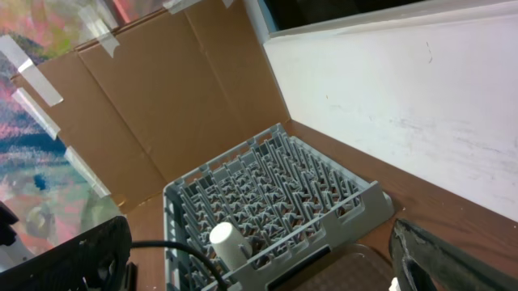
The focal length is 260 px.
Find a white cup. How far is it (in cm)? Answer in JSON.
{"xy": [225, 237], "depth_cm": 54.4}
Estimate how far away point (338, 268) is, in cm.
50.3
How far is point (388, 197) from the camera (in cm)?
56.1
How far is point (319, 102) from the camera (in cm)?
88.6
